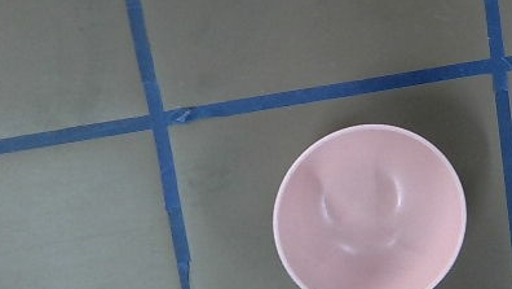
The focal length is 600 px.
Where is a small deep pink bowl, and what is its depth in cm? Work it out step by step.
Pixel: (370, 209)
Edges: (273, 219), (466, 219)
Size in pixels = 466 − 273 = 193 px
Actual size ≈ 11.6 cm
Depth = focal length × actual size / size in pixels = 600 × 11.6 / 193 = 36.1 cm
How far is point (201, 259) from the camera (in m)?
0.391
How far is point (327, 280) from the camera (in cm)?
38.8
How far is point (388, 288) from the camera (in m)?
0.381
